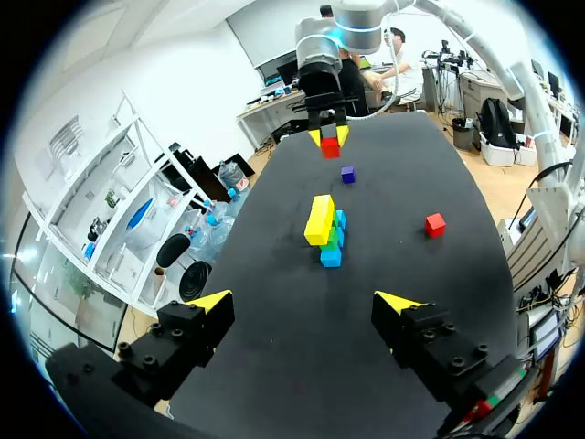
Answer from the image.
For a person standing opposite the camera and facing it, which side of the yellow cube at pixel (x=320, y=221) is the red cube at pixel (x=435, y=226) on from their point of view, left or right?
left

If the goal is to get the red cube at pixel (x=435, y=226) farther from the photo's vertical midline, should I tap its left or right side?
left

